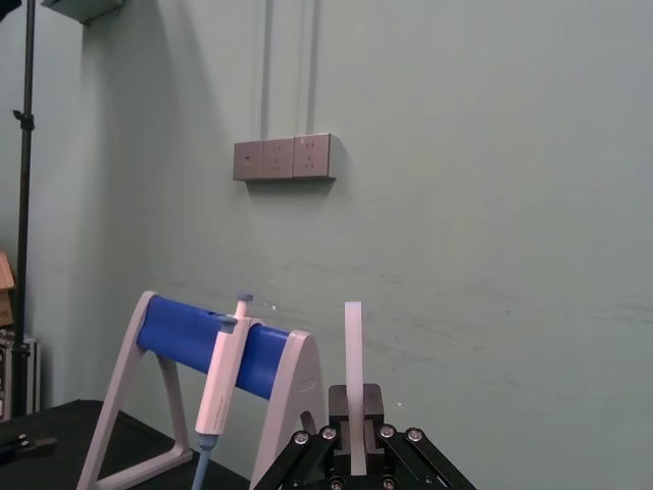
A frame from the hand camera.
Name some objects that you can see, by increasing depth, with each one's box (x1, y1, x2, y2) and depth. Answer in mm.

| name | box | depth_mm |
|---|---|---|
| pink wall socket | [293, 134, 332, 178] | 812 |
| pink wall socket | [261, 138, 294, 179] | 861 |
| pink wall socket | [234, 141, 263, 181] | 904 |
| black plastic part | [13, 110, 36, 132] | 971 |
| black tripod pole | [11, 0, 36, 416] | 993 |
| cardboard box | [0, 251, 15, 328] | 1488 |

